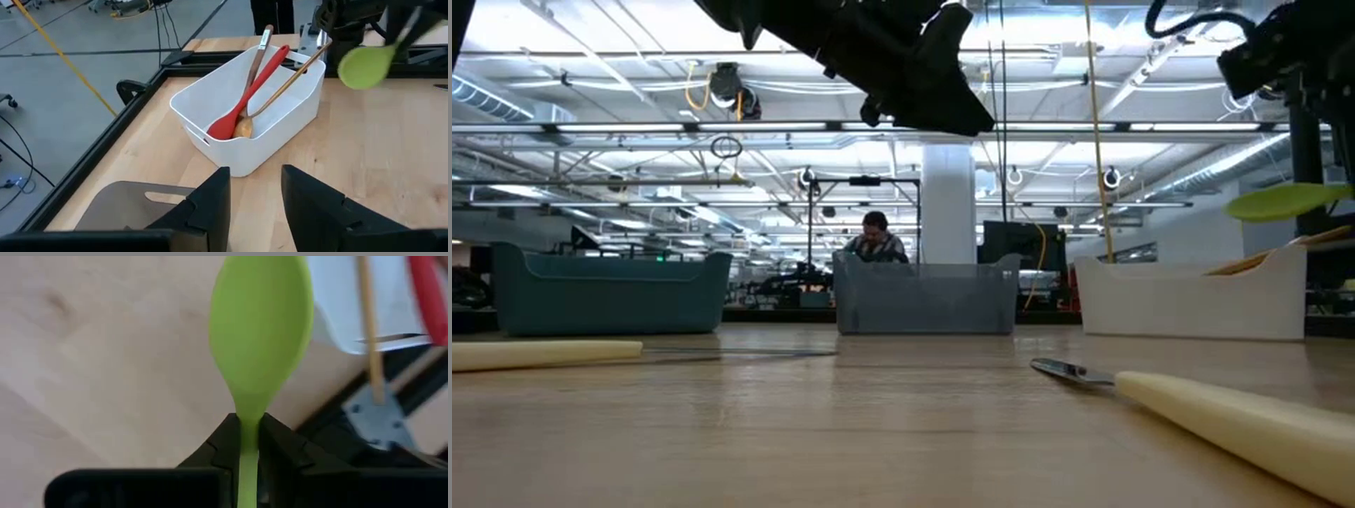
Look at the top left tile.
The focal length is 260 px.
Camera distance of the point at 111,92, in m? It's roughly 2.395 m from the lens.
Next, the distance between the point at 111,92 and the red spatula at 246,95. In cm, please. Around 231.1 cm, point to point.
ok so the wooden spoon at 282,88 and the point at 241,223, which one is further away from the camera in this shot The wooden spoon at 282,88, by depth.
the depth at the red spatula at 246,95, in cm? 37.0 cm or so.
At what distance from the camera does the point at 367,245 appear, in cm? About 4.8 cm.
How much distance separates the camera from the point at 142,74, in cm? I'd say 250.6 cm.
